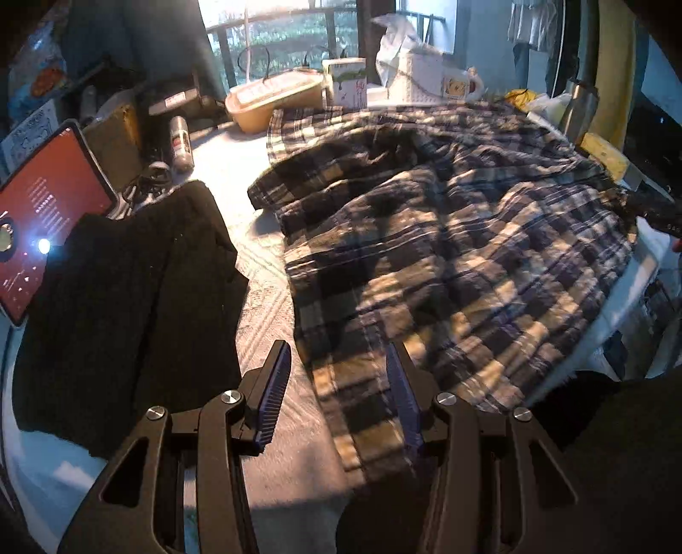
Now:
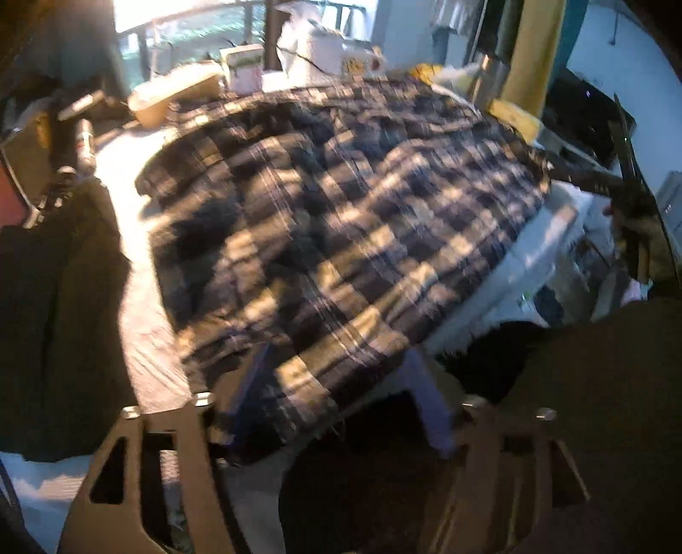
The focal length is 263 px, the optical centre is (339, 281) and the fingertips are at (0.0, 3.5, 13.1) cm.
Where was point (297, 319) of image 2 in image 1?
[437, 366]
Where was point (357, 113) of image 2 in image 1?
[471, 146]
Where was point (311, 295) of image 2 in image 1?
[445, 343]
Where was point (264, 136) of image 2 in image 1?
[390, 165]
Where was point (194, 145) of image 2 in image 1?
[316, 164]
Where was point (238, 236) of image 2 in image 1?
[382, 278]
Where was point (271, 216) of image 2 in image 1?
[415, 261]
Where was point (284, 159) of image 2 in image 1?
[421, 198]
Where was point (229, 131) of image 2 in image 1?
[354, 155]
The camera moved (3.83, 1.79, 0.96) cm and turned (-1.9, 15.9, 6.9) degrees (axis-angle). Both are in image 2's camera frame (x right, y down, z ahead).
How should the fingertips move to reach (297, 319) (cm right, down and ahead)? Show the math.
In image 1: (437, 366)
Lens distortion: too large to triangulate
Depth by eye ≈ 12.8 cm
Right of the camera = (x - centre x) × depth / focal length = (297 - 339) × 12.8 / 263 = -2.0 cm
Down from the camera = (y - centre y) × depth / focal length = (319 - 281) × 12.8 / 263 = 1.8 cm
From the fingertips = (right, down, depth) - fingertips = (-2.0, 1.8, 12.8) - (0.0, 3.5, 13.1) = (-2.0, -1.7, -0.3) cm
Between the fingers? maybe
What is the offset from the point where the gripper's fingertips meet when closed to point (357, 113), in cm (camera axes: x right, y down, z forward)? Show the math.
In image 1: (471, 146)
Lens distortion: noticeable, but triangulation still works here
Corrected for the turn = (471, 146) rotated by (1.9, -15.9, -6.9) degrees = (375, 137)
Shift in y = 137 - 113 = 24 px
Pixels from centre = 137 - 281 = -144 px
Depth = (focal length × move down - pixels from centre × move ahead) / shift = (263 × 1.79 - (-144) × 0.96) / 24 = (470.77 - (-138.24)) / 24 = 609.01 / 24 = 25.4 cm
Right of the camera ≈ 2.1 cm
Down from the camera ≈ -19.1 cm
From the fingertips = (right, down, depth) - fingertips = (2.1, -19.1, 25.4) - (0.0, 3.5, 13.1) = (2.1, -22.6, 12.3) cm
Between the fingers? no
